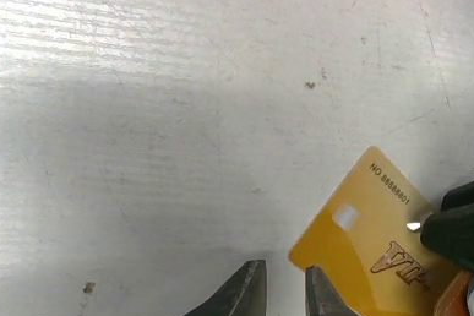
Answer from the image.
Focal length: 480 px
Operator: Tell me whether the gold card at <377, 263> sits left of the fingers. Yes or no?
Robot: No
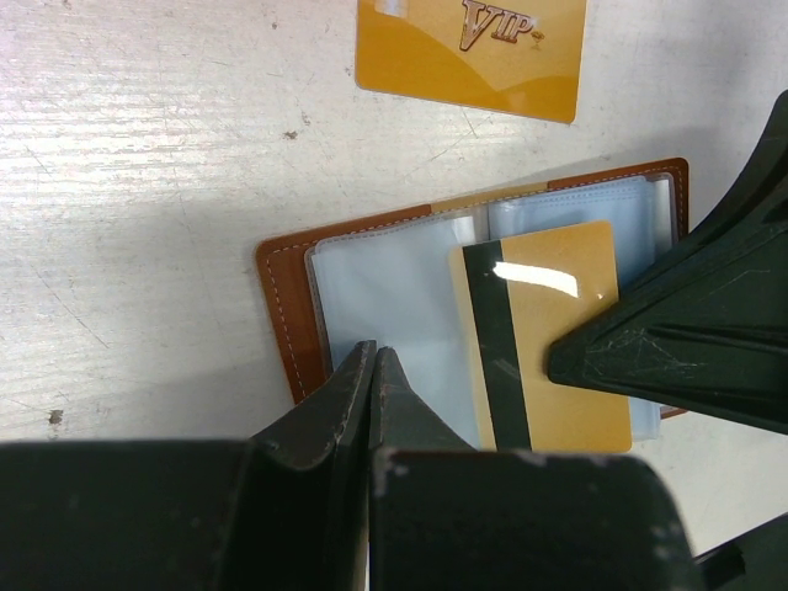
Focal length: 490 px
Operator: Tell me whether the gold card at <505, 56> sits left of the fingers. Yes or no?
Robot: No
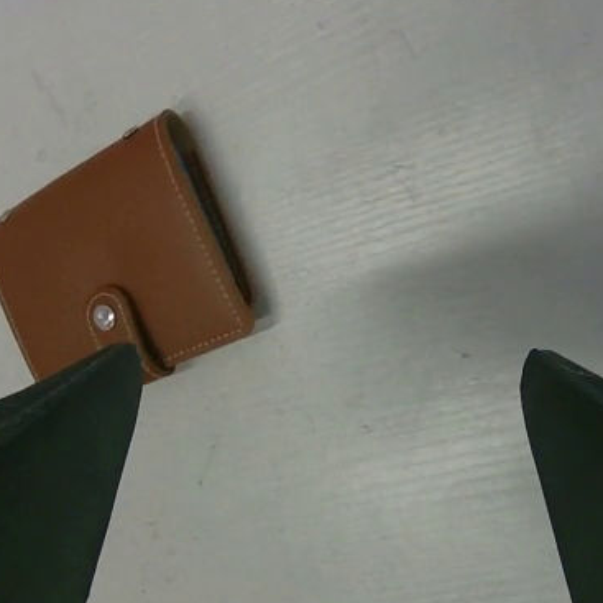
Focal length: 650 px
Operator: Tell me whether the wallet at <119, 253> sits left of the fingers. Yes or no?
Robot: Yes
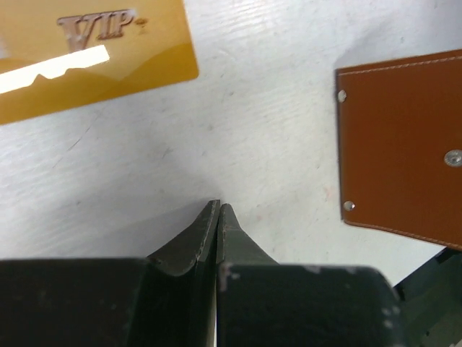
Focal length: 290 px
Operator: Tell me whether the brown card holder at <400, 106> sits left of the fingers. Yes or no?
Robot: No
